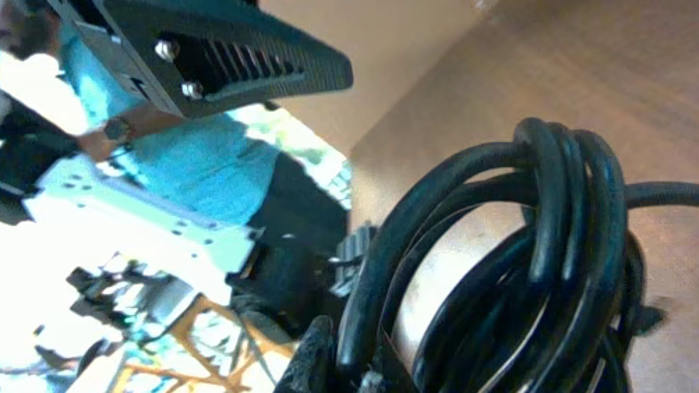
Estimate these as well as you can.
- I'd like the distance from the camera to point column 204, row 251.
- 408 millimetres
- Measure how far point column 320, row 74 and point column 529, row 166 are from each other.
- 77 millimetres
- Point column 529, row 166: more than 200 millimetres from the lens or not?
- no
- Let me know the depth of point column 237, row 78.
- 170 millimetres
